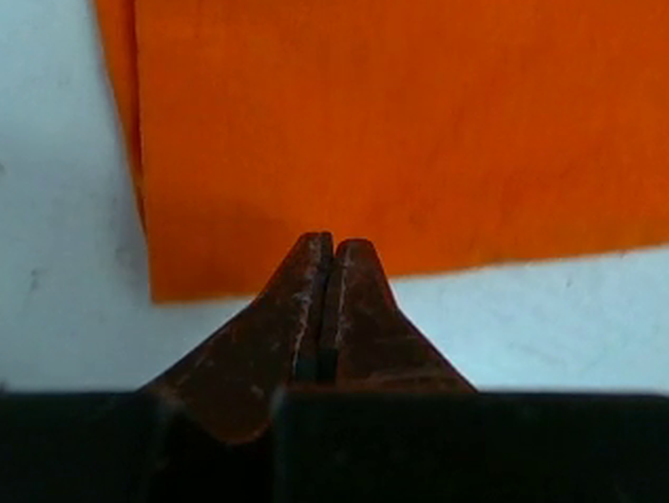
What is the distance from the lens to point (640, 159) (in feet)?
0.68

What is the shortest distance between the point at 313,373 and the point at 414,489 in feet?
0.18

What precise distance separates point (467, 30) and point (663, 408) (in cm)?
17.3

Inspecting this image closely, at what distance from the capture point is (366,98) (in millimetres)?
197

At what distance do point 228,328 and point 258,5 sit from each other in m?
0.11

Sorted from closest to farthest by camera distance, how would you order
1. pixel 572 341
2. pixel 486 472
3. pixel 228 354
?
pixel 486 472 < pixel 228 354 < pixel 572 341

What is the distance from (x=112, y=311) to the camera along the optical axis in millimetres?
202

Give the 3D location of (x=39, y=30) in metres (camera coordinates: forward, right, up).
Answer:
(0.188, -0.068, 0.051)

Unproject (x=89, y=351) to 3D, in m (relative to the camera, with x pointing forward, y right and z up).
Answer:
(0.204, -0.058, -0.023)

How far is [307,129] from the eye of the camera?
0.646ft

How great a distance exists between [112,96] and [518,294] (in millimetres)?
111

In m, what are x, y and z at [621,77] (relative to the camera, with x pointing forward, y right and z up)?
(0.202, 0.072, 0.044)

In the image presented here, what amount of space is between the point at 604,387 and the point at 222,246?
106 millimetres

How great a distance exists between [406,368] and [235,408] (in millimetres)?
21

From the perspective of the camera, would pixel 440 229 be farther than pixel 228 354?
Yes

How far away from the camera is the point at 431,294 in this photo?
210 mm

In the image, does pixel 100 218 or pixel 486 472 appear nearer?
pixel 486 472

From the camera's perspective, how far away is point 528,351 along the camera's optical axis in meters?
0.21

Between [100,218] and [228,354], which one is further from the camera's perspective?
[100,218]

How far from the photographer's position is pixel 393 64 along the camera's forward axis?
196 millimetres

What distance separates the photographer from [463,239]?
20.6 cm

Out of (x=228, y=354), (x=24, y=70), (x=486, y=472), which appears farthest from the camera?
(x=24, y=70)

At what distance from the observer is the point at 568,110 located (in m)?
0.20
